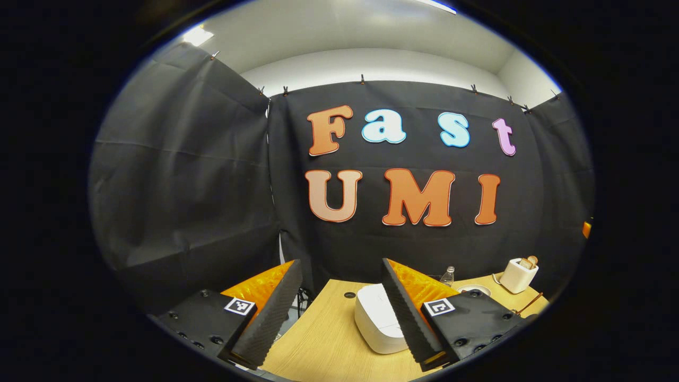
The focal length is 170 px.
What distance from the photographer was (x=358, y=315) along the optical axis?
416 mm

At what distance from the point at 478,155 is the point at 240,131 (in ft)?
4.109

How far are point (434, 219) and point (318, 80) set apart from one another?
1.173 metres

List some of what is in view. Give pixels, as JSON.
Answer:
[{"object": "wooden tabletop", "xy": [318, 339]}]

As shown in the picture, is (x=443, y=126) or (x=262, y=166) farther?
(x=262, y=166)

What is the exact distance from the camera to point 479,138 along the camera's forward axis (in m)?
0.654

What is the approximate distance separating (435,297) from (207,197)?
0.713 meters

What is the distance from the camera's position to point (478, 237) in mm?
633

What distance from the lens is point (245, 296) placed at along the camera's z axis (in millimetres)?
69

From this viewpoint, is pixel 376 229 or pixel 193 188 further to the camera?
pixel 376 229

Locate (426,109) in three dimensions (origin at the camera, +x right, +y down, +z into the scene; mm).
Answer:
(485, -516, 742)

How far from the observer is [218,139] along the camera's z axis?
0.565 meters

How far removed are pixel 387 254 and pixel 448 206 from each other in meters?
0.407

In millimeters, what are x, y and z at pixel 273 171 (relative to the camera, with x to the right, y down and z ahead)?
(-392, -139, 966)

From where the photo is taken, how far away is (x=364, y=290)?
49.9 cm

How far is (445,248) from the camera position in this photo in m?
0.686

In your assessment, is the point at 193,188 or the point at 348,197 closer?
the point at 193,188

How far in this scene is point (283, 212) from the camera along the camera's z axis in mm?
982
